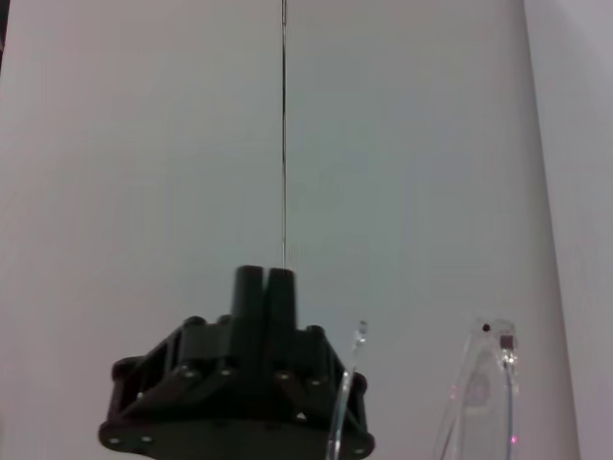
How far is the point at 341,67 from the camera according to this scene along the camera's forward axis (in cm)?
85.9

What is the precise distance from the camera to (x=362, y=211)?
31.61 inches

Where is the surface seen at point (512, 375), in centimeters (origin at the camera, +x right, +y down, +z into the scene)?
(26.2, 18.5, 75.0)

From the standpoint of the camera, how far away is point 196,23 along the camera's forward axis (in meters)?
0.867

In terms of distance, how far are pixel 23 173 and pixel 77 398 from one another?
1.002 ft

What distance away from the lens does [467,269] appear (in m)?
0.787

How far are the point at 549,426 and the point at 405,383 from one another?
0.184 meters

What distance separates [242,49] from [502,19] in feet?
1.296

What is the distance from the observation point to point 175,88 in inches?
33.02

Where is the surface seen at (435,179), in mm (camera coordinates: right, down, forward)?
(180, -71, 819)

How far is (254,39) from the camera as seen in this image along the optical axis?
34.04 inches

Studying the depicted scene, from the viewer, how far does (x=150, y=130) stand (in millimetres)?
820

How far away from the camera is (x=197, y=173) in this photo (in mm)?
806

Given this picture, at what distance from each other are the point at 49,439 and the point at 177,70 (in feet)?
1.674

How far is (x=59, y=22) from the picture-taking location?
0.857 metres

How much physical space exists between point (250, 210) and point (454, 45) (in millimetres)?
395

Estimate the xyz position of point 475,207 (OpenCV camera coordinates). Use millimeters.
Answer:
(234, -32, 811)

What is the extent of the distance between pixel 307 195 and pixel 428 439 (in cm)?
34.8
